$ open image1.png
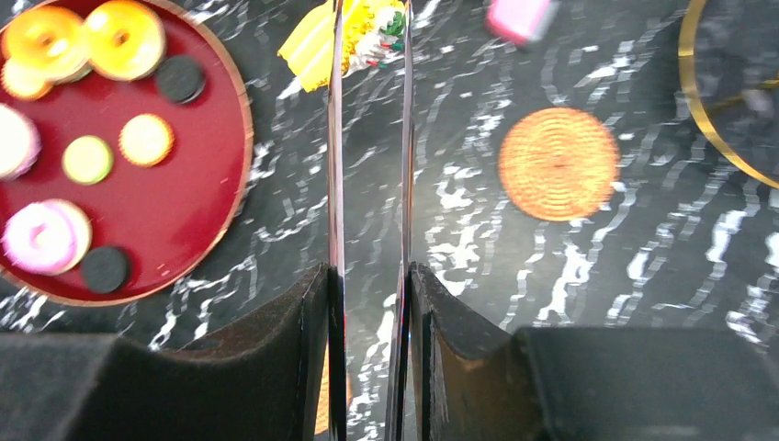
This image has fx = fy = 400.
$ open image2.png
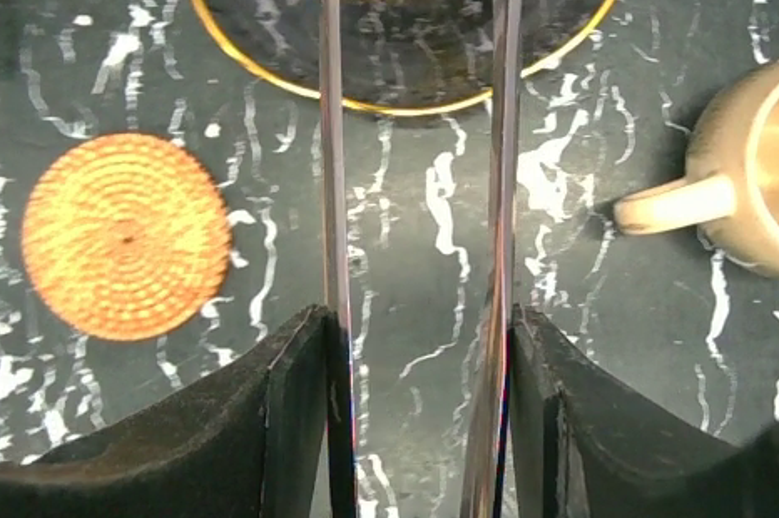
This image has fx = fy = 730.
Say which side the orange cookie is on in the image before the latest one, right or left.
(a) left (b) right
(b)
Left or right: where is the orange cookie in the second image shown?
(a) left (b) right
(a)
